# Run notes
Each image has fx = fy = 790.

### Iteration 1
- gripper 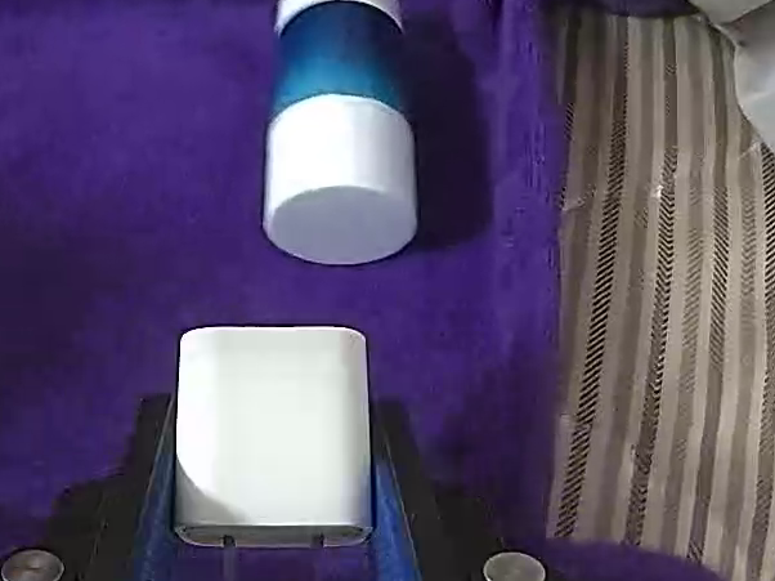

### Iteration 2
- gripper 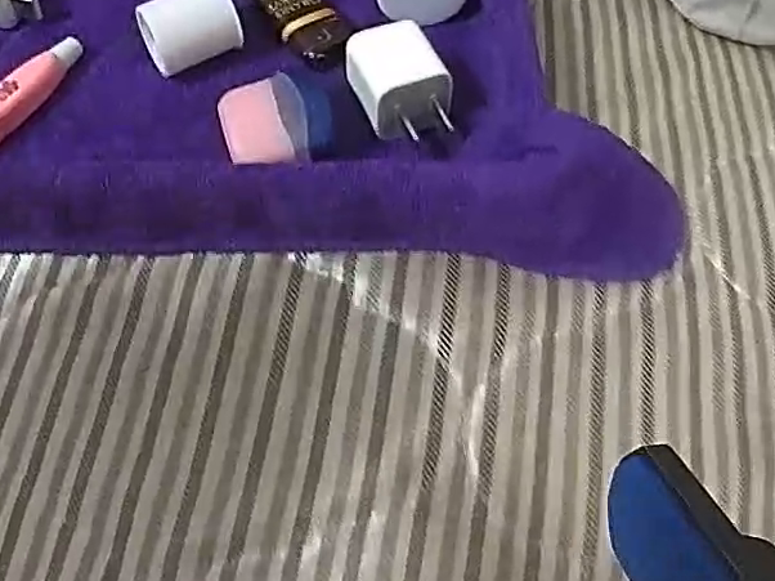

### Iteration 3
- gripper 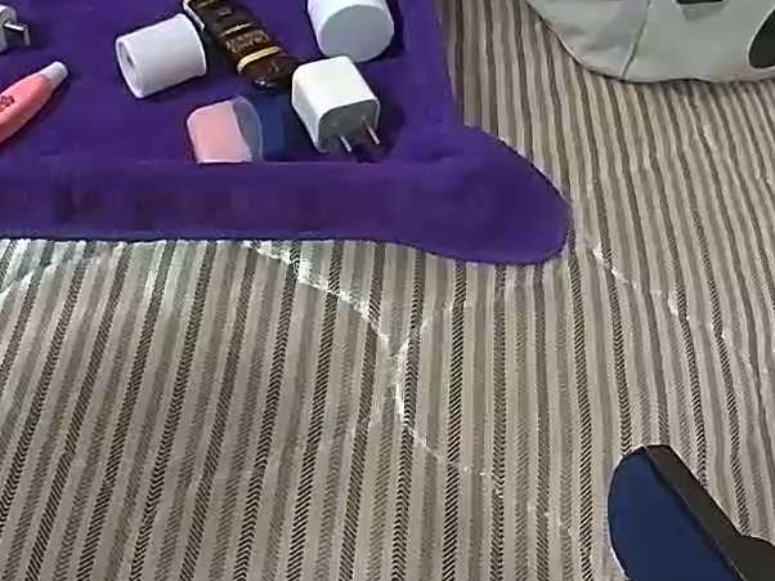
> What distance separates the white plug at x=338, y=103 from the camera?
310 mm.
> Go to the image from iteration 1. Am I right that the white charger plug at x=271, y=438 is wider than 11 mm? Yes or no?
Yes.
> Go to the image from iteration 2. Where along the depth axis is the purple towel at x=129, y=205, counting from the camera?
232 mm.
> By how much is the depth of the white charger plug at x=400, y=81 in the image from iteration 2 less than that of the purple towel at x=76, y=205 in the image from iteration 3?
40 mm.
